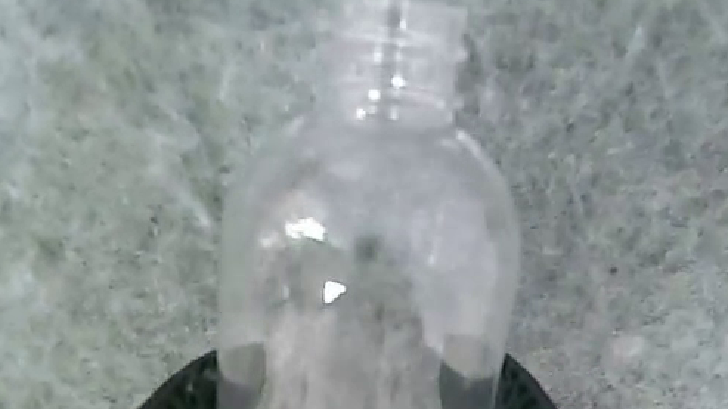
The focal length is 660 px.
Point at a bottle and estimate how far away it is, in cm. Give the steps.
Pixel: (368, 267)
Endpoints: (221, 298), (511, 306)
Size in the image = √((511 - 221)² + (306 - 298)²) = 290 px
Actual size ≈ 5.8 cm
Depth = focal length × actual size / size in the image = 660 × 5.8 / 290 = 13.2 cm
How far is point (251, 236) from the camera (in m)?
0.121
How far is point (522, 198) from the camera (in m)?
0.134
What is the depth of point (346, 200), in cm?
11.8
